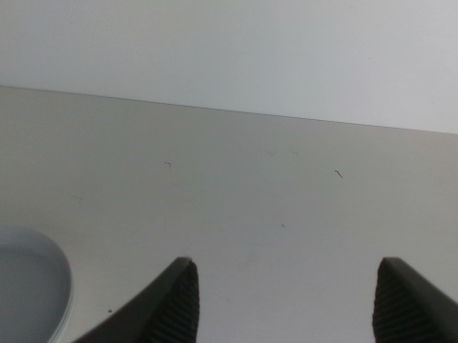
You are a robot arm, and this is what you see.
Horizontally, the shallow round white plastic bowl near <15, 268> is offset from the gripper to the left.
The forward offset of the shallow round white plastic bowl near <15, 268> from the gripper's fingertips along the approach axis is 24.3 cm.
